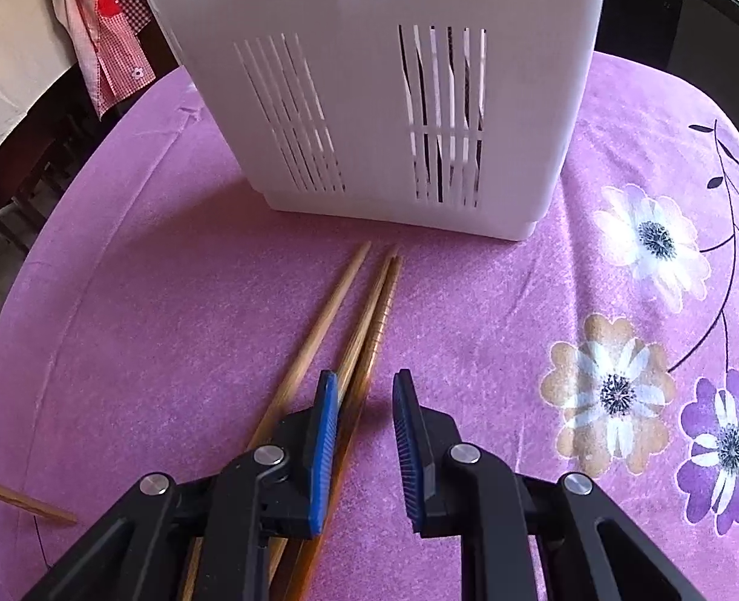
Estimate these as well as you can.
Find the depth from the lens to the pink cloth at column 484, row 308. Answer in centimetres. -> Around 14.5cm
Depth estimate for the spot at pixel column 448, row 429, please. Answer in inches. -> Around 3.7in
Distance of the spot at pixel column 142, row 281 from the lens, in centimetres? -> Around 18.1cm
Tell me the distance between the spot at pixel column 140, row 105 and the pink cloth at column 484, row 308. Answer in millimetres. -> Around 390mm
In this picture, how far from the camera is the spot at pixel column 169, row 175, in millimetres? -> Around 223mm
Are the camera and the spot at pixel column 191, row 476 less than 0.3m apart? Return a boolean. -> True
